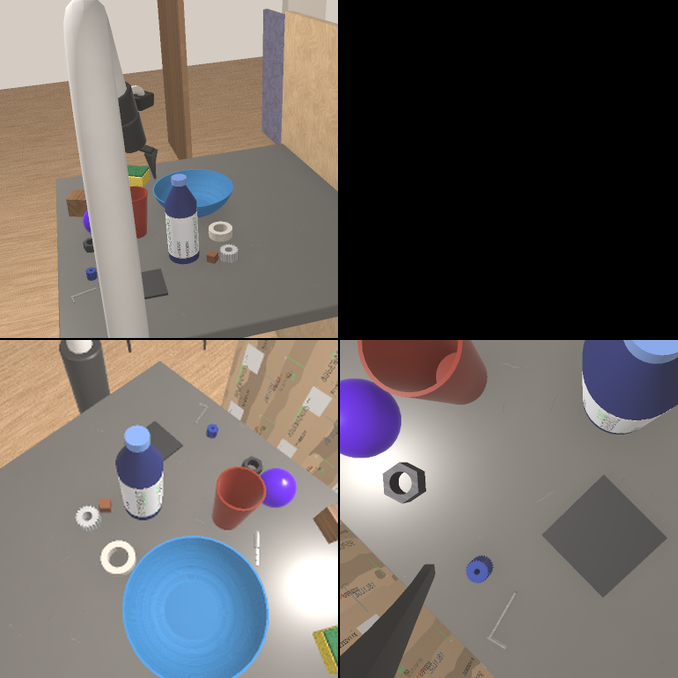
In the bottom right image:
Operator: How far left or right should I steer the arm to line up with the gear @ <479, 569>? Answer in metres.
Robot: 0.069 left
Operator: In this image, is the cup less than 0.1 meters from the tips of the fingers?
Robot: no
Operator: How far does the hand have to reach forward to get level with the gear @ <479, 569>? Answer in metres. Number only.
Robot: 0.188
